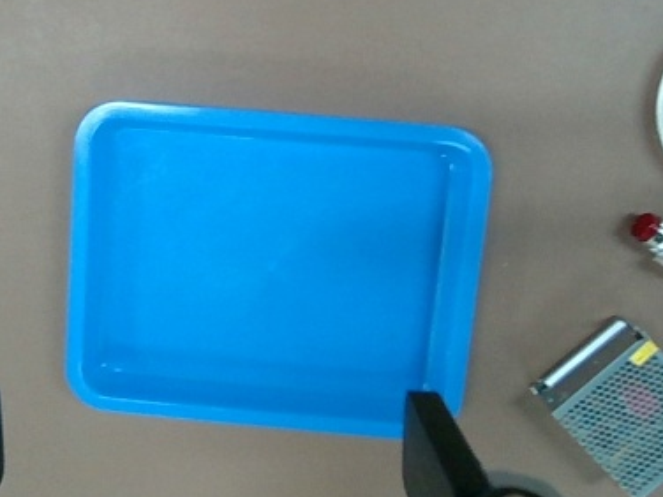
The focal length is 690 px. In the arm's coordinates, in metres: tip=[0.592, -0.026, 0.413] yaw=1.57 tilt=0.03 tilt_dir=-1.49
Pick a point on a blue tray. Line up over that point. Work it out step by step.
Blue tray: pixel (277, 265)
Going straight down, the gripper lands at: (246, 200)
Offset right in the image ~ 0.025 m
Offset up in the image ~ -0.056 m
Image right, in the arm's axes = (cos(yaw), sin(yaw)) = (cos(1.57), sin(1.57)) = (0.001, 1.000)
Image up, in the arm's axes = (-sin(yaw), cos(yaw)) = (-1.000, 0.001)
Move = offset right * image right + offset up * image up = 0.025 * (0.001, 1.000) + (-0.056) * (-1.000, 0.001) = (0.056, 0.025) m
Goal = tip + move = (0.592, -0.026) + (0.056, 0.025) = (0.648, -0.001) m
Length of the move = sqrt(0.056**2 + 0.025**2) = 0.061 m
Lined up before the move (within 0.02 m)? 0.061 >= 0.02, so no
